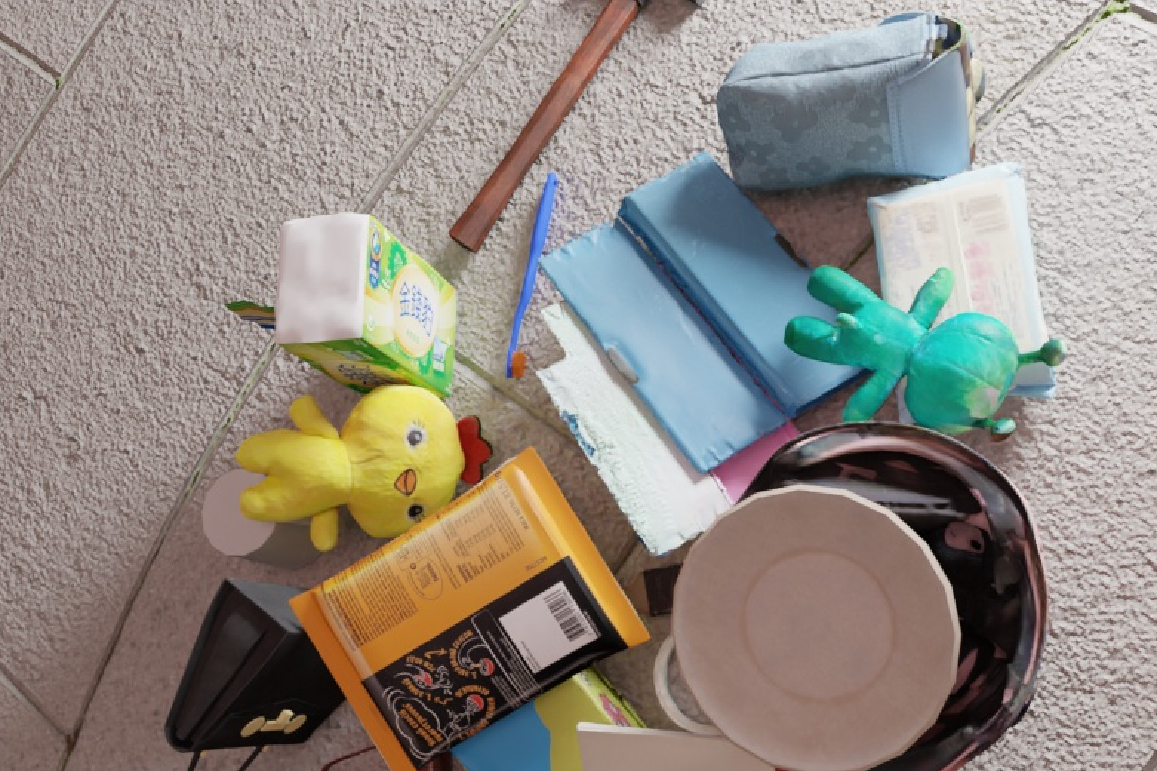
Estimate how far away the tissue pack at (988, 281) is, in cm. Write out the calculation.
Edges: (983, 166), (1021, 397)
Real span parallel to the image plane ≈ 17.2 cm
Span in the image = √((1021 - 983)² + (397 - 166)²) = 234 px
Focal length ≈ 1360 px
Depth = focal length × real span / span in the image = 1360 × 17.2 / 234 = 100.0 cm
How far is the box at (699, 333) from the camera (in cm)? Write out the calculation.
Edges: (622, 199), (788, 418)
Real span parallel to the image plane ≈ 21.3 cm
Span in the image = √((788 - 622)² + (418 - 199)²) = 275 px
Depth = focal length × real span / span in the image = 1360 × 21.3 / 275 = 105.3 cm
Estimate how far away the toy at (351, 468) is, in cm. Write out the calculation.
Edges: (241, 493), (489, 459)
Real span parallel to the image plane ≈ 20.6 cm
Span in the image = √((489 - 241)² + (493 - 459)²) = 250 px
Depth = focal length × real span / span in the image = 1360 × 20.6 / 250 = 112.1 cm
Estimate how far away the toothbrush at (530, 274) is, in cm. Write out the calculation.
Edges: (550, 171), (511, 377)
Real span parallel to the image plane ≈ 17.9 cm
Span in the image = √((550 - 511)² + (377 - 171)²) = 210 px
Depth = focal length × real span / span in the image = 1360 × 17.9 / 210 = 115.9 cm
